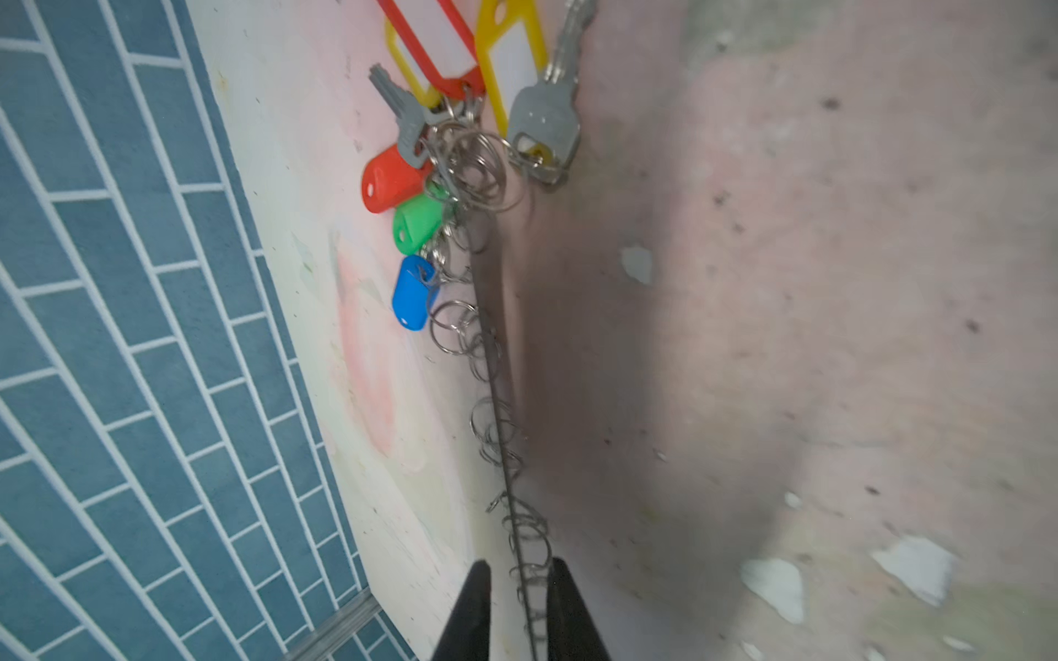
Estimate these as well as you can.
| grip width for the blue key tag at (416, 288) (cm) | 1.9 |
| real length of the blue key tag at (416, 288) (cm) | 3.3 |
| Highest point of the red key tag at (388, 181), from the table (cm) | 1.6 |
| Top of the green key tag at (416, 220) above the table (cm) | 1.6 |
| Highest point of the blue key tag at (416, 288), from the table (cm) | 1.7 |
